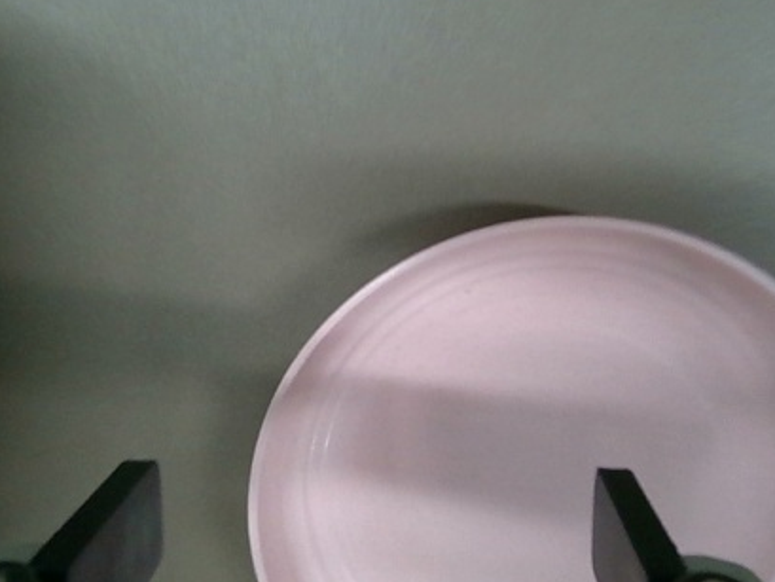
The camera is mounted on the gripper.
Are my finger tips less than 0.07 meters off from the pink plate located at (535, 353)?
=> no
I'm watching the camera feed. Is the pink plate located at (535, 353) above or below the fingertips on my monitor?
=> above
